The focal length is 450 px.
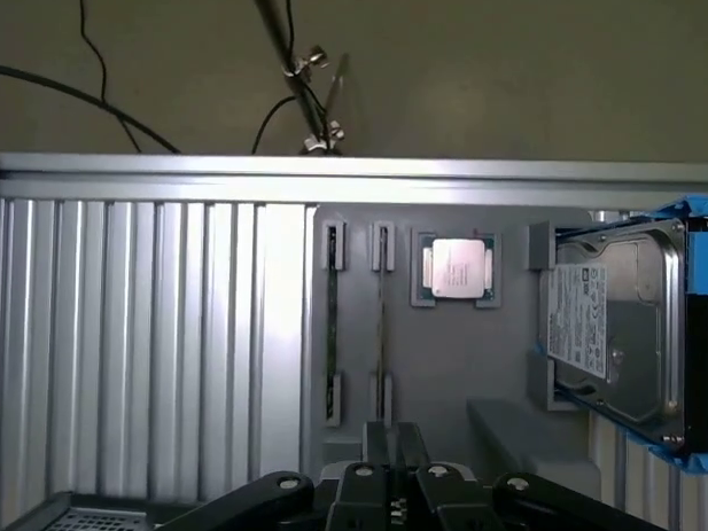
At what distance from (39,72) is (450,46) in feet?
3.602

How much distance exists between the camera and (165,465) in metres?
0.343

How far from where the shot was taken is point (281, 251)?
34.6 centimetres

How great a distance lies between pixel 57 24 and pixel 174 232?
1240 mm

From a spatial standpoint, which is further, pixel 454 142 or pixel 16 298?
pixel 454 142

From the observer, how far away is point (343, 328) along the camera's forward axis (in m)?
0.334

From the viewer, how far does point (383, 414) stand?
318 millimetres

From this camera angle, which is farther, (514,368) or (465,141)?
(465,141)

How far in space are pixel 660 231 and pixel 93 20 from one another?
4.742 feet

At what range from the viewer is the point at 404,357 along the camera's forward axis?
0.332 metres

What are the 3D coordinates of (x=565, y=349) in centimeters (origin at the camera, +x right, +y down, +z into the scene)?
(13.1, 5.2, 28.0)

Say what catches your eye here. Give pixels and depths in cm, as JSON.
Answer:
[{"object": "gray tray", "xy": [446, 377], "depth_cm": 33.1}, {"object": "ram", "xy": [383, 319], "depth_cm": 33.3}]

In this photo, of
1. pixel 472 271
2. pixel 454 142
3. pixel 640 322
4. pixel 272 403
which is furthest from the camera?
pixel 454 142

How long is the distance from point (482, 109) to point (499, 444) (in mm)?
1087

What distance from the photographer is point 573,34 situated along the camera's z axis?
3.884ft

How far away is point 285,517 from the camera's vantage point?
3.76 inches

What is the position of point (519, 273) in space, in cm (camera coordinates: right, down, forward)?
(12.2, 0.6, 33.2)

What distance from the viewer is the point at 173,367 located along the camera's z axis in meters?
0.345
